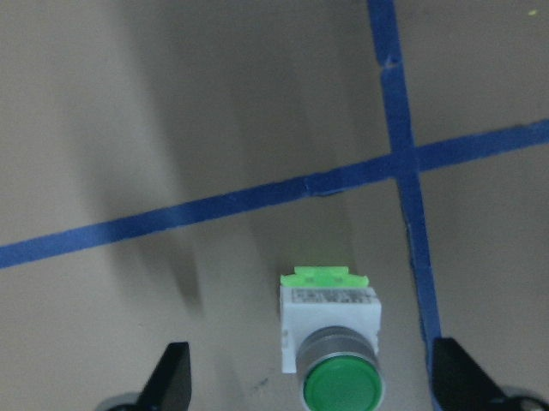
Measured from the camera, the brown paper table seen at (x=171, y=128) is 162 millimetres away.
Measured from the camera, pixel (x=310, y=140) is 164 millimetres away.
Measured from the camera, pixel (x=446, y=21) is 155 millimetres away.
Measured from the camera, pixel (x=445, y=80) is 160 millimetres away.
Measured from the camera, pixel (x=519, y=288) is 185 millimetres away.
